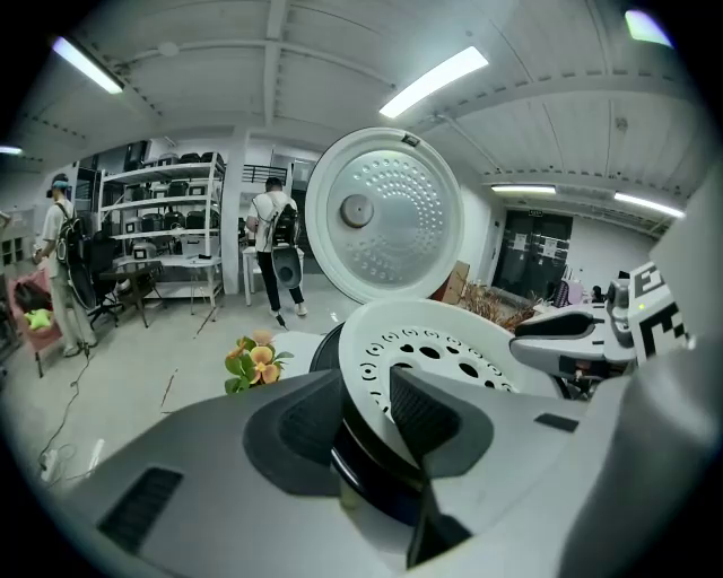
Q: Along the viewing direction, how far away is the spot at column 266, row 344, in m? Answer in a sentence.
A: It's about 0.25 m away.
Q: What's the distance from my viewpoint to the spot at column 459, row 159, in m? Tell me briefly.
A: Around 2.53 m.
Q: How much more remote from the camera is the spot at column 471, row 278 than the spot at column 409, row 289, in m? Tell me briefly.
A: Just about 3.43 m.
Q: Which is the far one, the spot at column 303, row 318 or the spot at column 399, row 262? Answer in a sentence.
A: The spot at column 303, row 318 lies farther out.
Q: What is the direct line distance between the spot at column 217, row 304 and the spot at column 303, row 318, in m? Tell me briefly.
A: Around 1.29 m, point to point.
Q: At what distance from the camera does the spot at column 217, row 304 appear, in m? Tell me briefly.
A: About 1.92 m.
